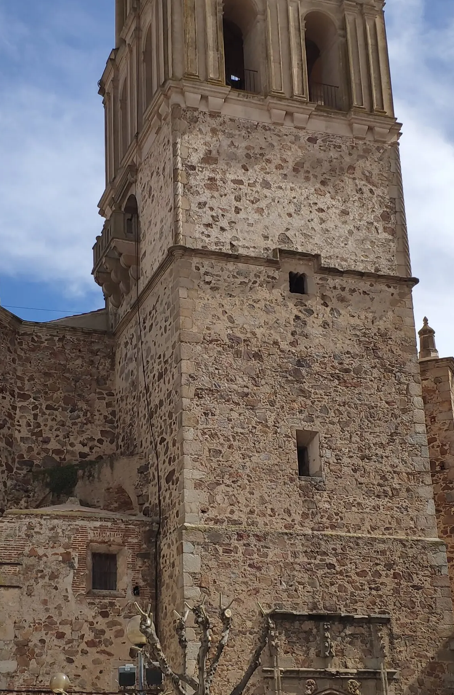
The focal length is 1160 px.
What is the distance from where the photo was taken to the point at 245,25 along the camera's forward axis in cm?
2785

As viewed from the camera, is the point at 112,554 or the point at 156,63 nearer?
the point at 112,554

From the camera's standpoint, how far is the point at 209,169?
24528 mm

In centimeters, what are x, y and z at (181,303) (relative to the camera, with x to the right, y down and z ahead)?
(-91, -88, 2301)

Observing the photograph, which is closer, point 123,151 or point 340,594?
point 340,594

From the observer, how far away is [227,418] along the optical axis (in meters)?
22.5

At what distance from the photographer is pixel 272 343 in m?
23.5

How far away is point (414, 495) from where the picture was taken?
23.3 m

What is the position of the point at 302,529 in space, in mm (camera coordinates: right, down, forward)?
(1425, 3445, 22191)

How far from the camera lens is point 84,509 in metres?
22.5

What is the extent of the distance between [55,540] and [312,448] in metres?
5.35

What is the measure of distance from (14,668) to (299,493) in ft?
20.3

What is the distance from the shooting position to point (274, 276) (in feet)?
78.9

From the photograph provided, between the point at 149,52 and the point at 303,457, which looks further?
the point at 149,52

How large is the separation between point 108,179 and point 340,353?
869 cm

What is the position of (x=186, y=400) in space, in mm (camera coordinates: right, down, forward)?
(-773, 1012, 22273)

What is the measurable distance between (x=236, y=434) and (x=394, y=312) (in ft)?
15.9

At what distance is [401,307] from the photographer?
82.0 ft

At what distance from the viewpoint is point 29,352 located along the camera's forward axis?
2663cm

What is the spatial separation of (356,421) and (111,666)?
676cm

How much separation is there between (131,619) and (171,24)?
1297cm
